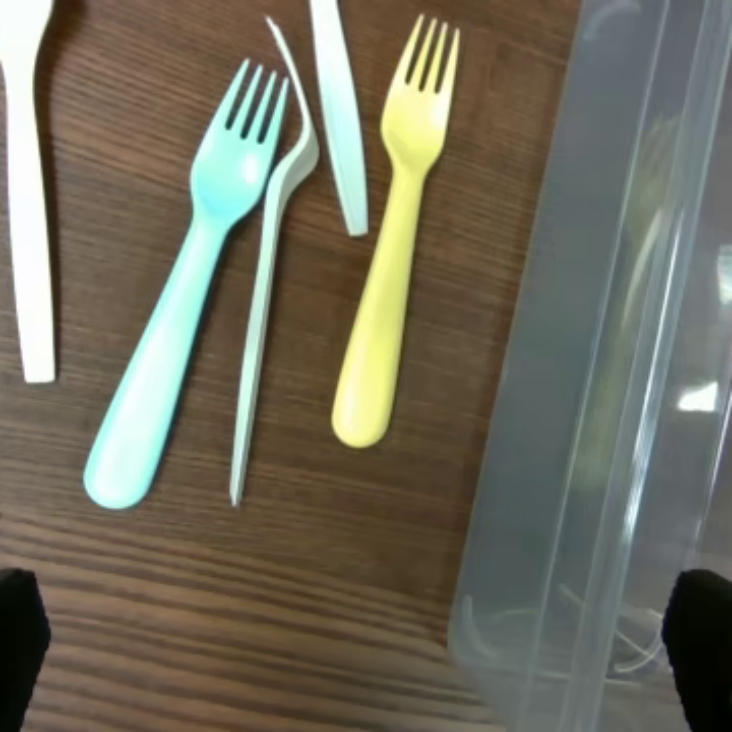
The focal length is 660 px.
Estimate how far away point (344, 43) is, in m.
0.25
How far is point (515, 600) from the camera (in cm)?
26.8
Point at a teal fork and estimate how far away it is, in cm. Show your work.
Location: (234, 153)
Edges: (111, 507), (257, 95)
Span in the image = √((257 − 111)² + (507 − 95)²) = 437 px
Physical span ≈ 15.3 cm
Distance from the camera = focal length × physical span ÷ span in the image = 660 × 15.3 ÷ 437 = 23.1 cm
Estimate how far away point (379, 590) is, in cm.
25.3
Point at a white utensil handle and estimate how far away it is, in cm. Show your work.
Location: (27, 206)
Edges: (17, 77), (40, 381)
Span in the image = √((40 − 17)² + (381 − 77)²) = 305 px
Physical span ≈ 9.9 cm
Distance from the camera = focal length × physical span ÷ span in the image = 660 × 9.9 ÷ 305 = 21.4 cm
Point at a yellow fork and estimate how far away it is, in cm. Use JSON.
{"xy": [415, 118], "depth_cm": 25.0}
